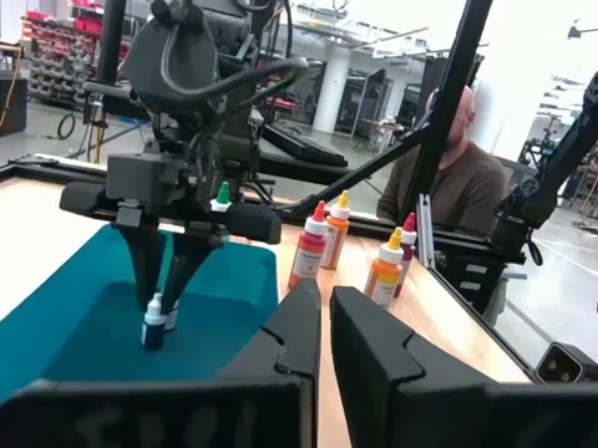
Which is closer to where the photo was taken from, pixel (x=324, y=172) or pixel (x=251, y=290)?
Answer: Should be pixel (x=251, y=290).
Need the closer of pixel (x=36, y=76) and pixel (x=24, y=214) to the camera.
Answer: That would be pixel (x=24, y=214).
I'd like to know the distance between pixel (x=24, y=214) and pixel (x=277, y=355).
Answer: Around 65.4 cm.
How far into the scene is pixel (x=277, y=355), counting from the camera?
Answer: Pixel (x=277, y=355) sits about 6.4 cm away.
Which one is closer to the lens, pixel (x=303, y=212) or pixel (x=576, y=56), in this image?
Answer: Pixel (x=303, y=212) is the nearer one.
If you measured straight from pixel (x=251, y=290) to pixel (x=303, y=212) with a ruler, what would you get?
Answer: It's about 37.5 cm.
